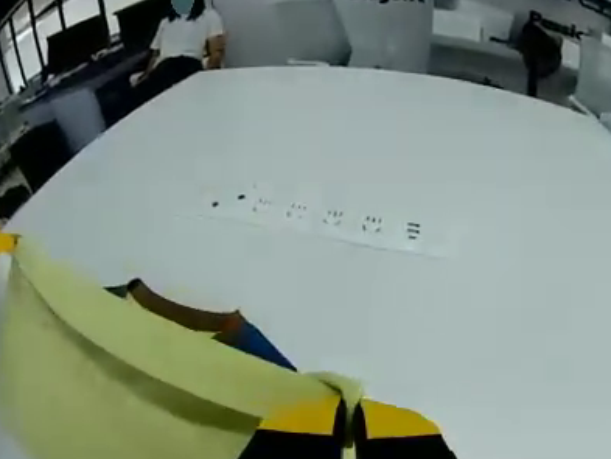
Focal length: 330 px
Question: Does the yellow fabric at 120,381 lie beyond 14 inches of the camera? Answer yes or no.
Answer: No

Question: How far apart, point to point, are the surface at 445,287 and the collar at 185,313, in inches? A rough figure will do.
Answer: 9

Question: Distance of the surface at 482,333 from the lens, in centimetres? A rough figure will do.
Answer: 23

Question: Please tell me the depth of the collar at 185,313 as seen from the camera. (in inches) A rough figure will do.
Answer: 10

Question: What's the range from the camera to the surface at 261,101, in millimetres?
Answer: 625

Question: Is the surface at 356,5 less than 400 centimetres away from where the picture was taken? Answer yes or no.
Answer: Yes

